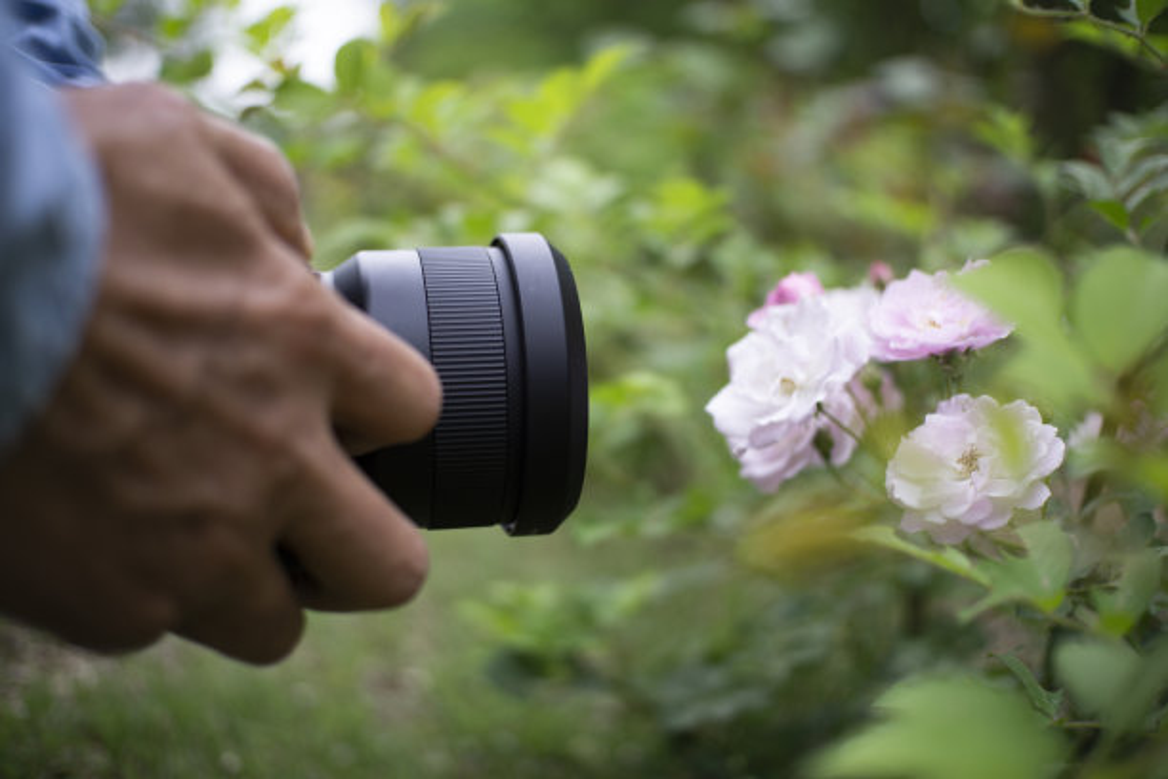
| farther from viewpoint pixel (1037, 323) vs the focus ring located at (466, 384) | focus ring located at (466, 384) |
| farther from viewpoint pixel (298, 369) vs the flower cluster located at (833, 400) | flower cluster located at (833, 400) |
| farther from viewpoint pixel (161, 577) vs pixel (527, 457) | pixel (527, 457) |
| the camera lens located at (483, 378) range from camera (cm) | 37.9 |
| range the camera lens located at (483, 378) to the flower cluster located at (833, 400) (cm) | 10.0 |
